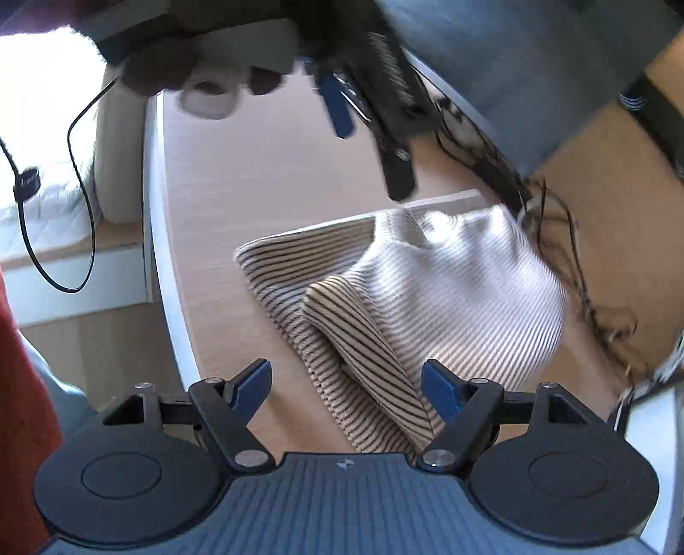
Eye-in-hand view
How far into the scene is the point at (342,176), counting from the camera in centimeters? About 27.0cm.
How far off is the point at (390,223) from the point at (404,80) in centimeters? About 12.9cm.
which one closer to camera, the point at (251,201) or the point at (565,104)? The point at (251,201).
